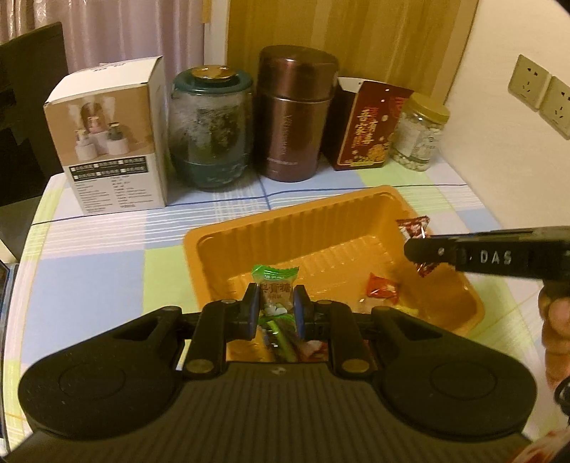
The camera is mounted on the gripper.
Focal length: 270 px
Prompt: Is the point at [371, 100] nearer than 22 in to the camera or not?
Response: yes

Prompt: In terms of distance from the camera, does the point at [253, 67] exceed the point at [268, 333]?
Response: yes

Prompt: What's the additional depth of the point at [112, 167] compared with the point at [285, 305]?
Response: ~5.0 in

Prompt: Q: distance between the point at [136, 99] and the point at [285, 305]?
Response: ~9.8 in

